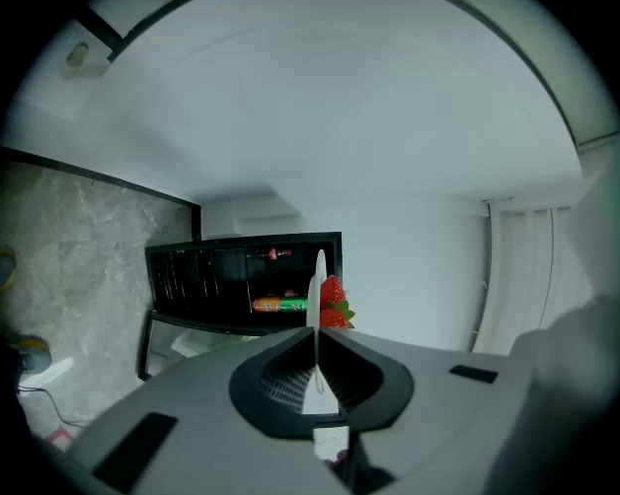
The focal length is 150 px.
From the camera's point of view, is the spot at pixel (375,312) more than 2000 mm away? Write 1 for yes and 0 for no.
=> 0
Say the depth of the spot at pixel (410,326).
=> Somewhere near 94.0 cm.
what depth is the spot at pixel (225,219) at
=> About 101.9 cm from the camera.
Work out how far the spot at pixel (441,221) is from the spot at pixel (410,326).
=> 86.2 cm or so.
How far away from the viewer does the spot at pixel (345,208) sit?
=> Approximately 96.3 cm.
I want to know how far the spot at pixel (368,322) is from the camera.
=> 96.0 cm or so.
